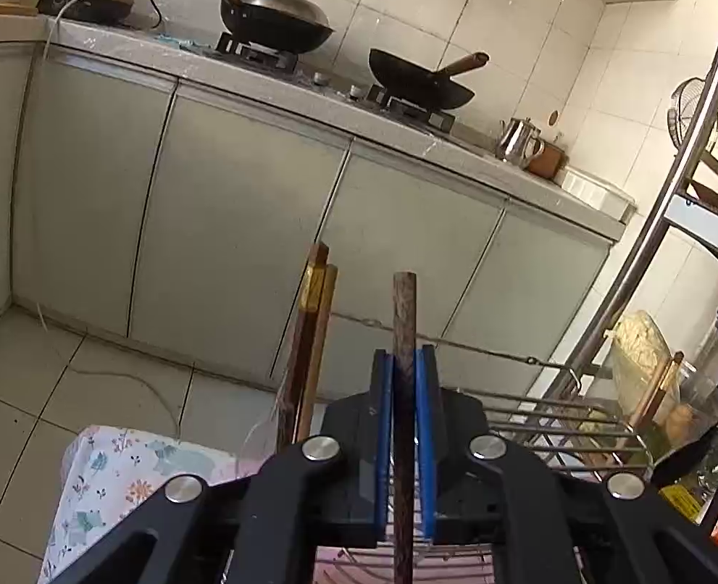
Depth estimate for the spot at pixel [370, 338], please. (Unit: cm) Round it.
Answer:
114
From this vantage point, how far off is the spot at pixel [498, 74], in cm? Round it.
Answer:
135
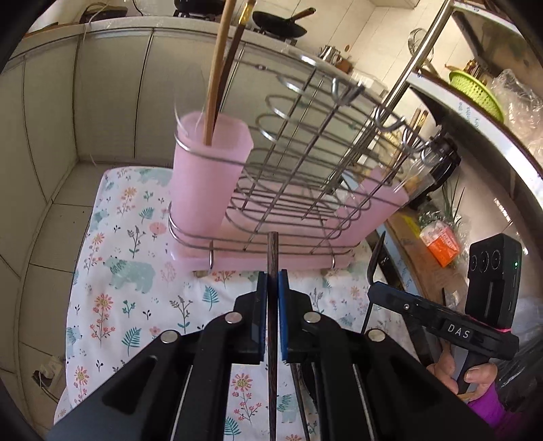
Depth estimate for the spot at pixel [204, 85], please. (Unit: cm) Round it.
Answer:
71
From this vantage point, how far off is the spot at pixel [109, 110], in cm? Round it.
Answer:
62
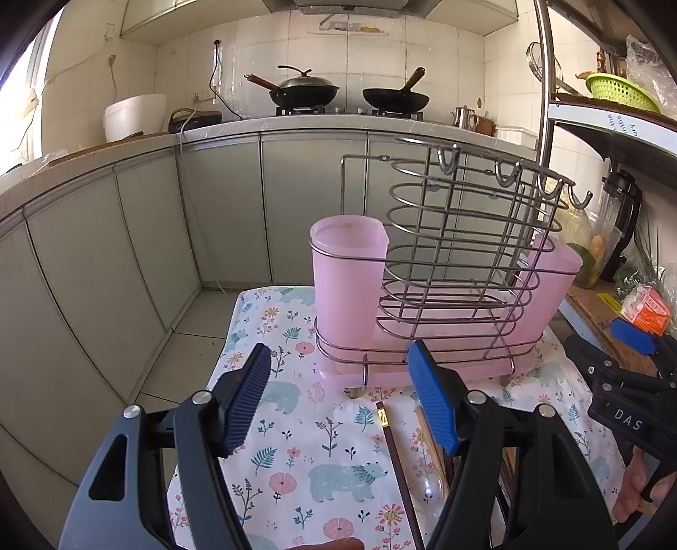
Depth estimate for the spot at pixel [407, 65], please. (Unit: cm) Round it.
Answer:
106
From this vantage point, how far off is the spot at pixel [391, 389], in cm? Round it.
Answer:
26
